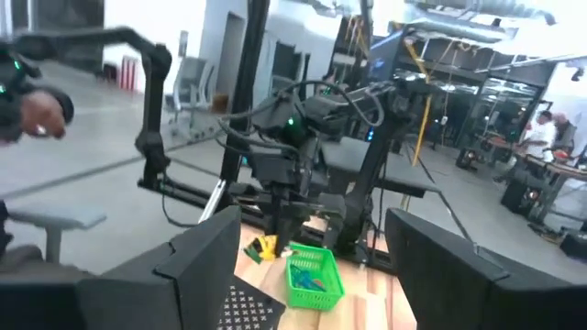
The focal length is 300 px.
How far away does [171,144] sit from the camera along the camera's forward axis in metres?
3.626

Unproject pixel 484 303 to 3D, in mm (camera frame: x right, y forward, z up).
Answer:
(39, 60, -28)

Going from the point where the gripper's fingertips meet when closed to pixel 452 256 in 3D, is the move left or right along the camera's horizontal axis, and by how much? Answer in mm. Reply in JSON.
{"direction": "right", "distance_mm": 27}

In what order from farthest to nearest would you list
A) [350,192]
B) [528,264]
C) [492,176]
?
[492,176] → [528,264] → [350,192]

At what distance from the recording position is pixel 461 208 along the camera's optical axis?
400.6 centimetres

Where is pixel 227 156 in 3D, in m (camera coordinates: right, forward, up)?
(-0.169, 0.798, 0.028)

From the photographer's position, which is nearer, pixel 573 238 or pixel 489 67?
pixel 573 238

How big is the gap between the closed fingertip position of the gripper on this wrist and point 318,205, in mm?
327

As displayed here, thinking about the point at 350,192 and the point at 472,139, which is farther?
the point at 472,139

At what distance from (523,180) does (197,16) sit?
5.292 metres

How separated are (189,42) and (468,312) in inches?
195.39

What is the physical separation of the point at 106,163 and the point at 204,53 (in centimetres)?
249.1

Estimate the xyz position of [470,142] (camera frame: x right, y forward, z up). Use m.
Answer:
(3.039, 5.000, 0.409)

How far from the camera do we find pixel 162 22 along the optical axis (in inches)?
168.89

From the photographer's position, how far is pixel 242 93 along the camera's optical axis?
2.443 feet

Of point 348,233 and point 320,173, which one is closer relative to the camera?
point 348,233

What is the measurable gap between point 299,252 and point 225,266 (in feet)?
2.115

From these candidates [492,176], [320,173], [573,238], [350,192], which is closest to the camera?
[350,192]

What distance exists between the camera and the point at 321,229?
35.34 inches

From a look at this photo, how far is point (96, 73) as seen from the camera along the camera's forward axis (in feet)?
16.407

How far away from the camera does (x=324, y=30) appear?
4.630 m

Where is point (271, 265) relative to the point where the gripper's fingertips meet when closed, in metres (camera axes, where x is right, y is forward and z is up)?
(-0.056, 0.588, -0.213)

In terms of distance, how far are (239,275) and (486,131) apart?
5477 millimetres

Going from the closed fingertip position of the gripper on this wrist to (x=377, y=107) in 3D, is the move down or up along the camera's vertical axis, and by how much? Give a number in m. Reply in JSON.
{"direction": "up", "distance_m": 0.138}

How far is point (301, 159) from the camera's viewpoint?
46.4 centimetres

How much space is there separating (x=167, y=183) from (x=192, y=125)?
11.577 feet

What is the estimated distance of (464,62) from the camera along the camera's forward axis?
189.34 inches
